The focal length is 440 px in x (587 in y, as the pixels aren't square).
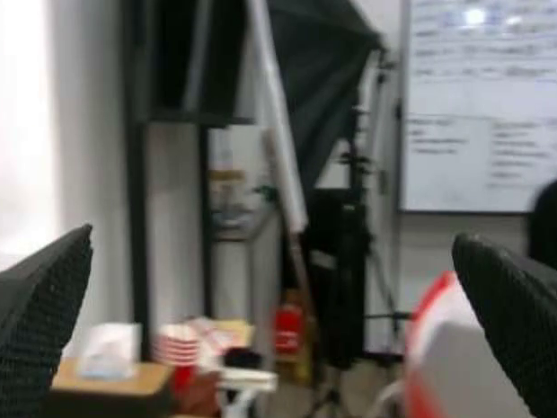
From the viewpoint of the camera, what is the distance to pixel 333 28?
1.284 m

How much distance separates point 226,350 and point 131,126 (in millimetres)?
620

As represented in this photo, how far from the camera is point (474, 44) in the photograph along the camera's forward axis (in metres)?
2.390

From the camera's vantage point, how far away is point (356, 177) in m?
1.954

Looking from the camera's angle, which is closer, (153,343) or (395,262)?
(153,343)

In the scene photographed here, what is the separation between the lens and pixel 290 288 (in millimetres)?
2828

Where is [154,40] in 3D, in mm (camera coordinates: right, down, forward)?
(-232, -235, 791)

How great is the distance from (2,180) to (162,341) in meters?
0.495

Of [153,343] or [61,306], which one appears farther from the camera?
[153,343]

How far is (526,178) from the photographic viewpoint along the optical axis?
2.422 meters

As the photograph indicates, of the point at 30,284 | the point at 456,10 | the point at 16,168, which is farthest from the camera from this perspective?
the point at 456,10

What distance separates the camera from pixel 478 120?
7.938ft

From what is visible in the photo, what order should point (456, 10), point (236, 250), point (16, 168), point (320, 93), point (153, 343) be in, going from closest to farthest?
point (16, 168), point (153, 343), point (320, 93), point (236, 250), point (456, 10)

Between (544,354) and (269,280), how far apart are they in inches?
94.49

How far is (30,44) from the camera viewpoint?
0.734 m

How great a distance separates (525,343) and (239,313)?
1.815m

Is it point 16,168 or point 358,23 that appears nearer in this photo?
point 16,168

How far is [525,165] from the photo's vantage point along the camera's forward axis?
2416 millimetres

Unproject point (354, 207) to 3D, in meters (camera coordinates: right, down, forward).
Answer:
(0.337, -0.004, 2.019)

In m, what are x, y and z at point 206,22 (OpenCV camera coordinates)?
(-0.171, -0.328, 1.011)

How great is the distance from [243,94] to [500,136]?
1.663 metres

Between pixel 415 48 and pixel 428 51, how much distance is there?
65mm

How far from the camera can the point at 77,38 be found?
81.5 centimetres
